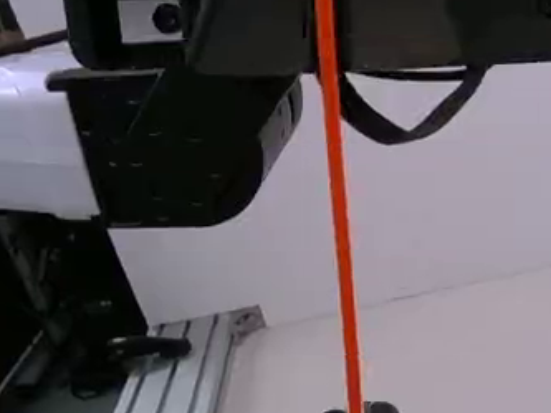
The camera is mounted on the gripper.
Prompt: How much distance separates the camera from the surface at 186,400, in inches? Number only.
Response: 30.3

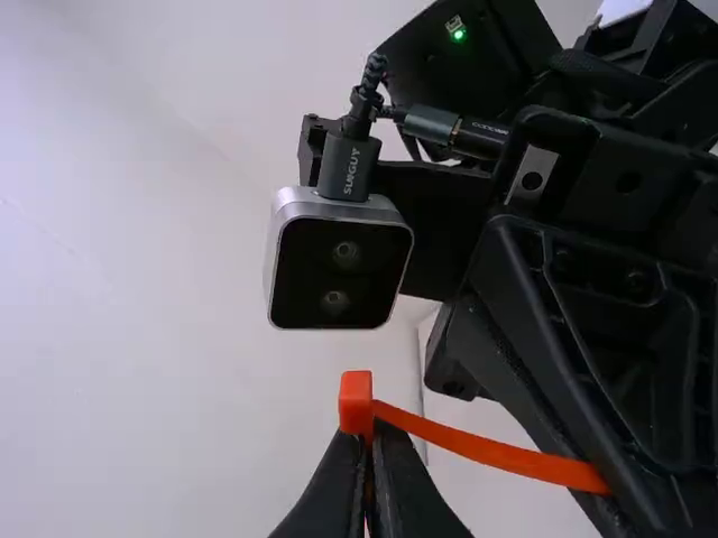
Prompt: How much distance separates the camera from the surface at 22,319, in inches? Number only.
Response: 16.8

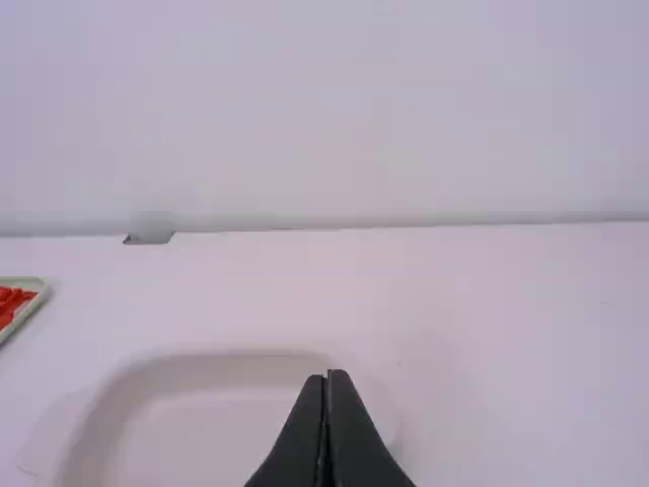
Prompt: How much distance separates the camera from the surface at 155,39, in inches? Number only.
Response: 18.9

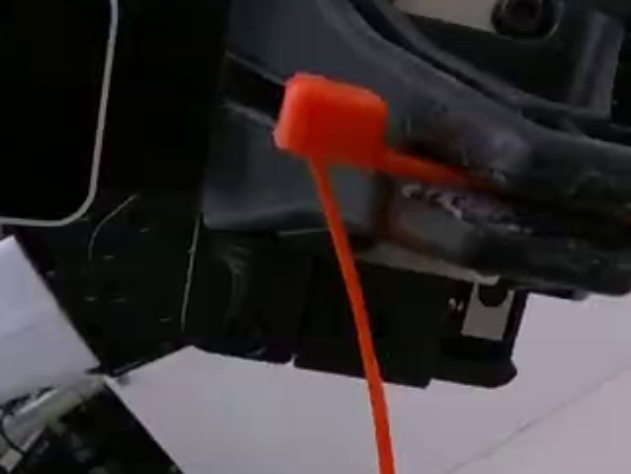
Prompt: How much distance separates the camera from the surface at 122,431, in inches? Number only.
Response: 83.3

